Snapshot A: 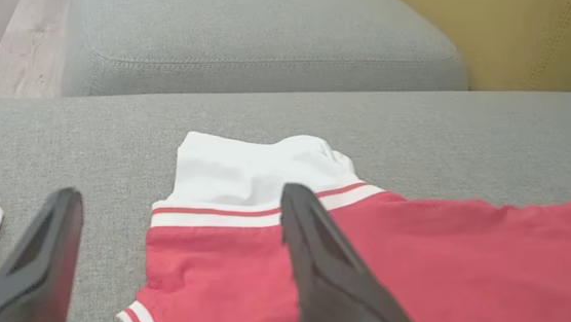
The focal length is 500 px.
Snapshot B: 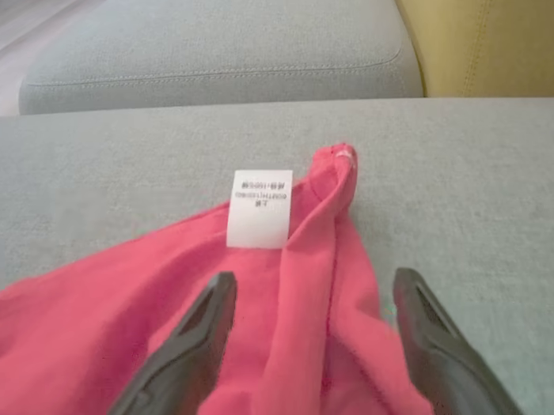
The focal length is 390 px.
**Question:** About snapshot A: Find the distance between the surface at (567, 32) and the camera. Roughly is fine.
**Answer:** The surface at (567, 32) sits 71 cm from the camera.

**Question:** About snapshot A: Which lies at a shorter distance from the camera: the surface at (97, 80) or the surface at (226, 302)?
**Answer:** Of the surface at (97, 80) and the surface at (226, 302), nearest the camera position is the surface at (226, 302).

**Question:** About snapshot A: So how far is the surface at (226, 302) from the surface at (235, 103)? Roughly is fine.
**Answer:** Measured point to point, the surface at (226, 302) and the surface at (235, 103) are 25 cm apart.

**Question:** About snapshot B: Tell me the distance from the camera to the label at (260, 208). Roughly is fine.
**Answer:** The label at (260, 208) sits 16 cm from the camera.

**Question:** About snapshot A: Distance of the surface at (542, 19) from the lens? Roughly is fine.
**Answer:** The distance between the lens and the surface at (542, 19) is 72 cm.

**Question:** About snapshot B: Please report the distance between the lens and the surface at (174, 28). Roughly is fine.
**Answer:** From where the picture was taken, the surface at (174, 28) is about 57 cm away.

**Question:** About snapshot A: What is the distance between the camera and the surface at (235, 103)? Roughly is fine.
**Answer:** Relative to the camera, the surface at (235, 103) sits at a depth of 47 cm.

